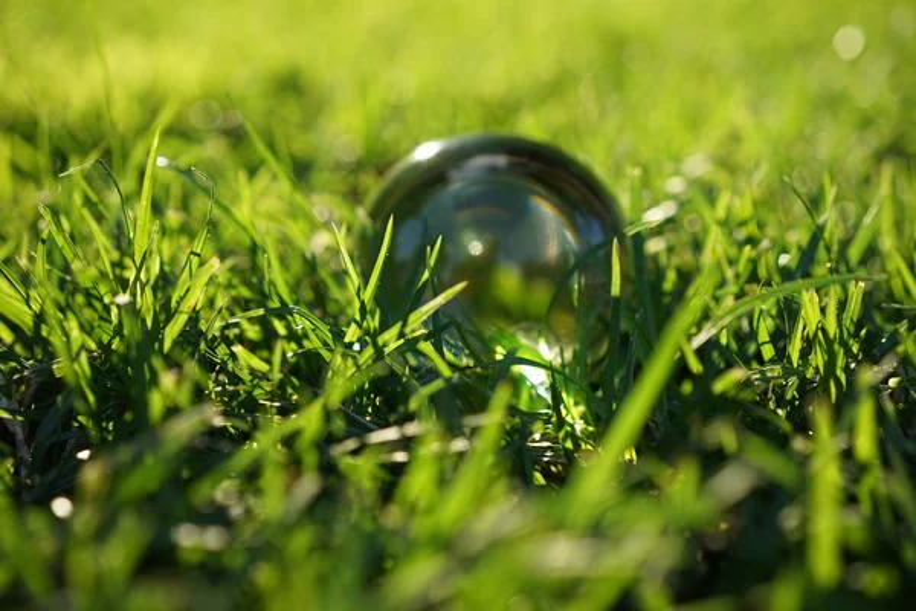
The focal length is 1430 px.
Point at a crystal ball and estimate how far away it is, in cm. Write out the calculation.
Pixel: (499, 232)
Edges: (374, 196), (606, 266)
Size in the image = √((606 - 374)² + (266 - 196)²) = 242 px
True size ≈ 7.5 cm
Distance from the camera = focal length · true size / size in the image = 1430 · 7.5 / 242 = 44.3 cm
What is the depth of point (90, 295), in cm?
42.2
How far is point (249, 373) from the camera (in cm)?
41.0
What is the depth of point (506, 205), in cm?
44.2
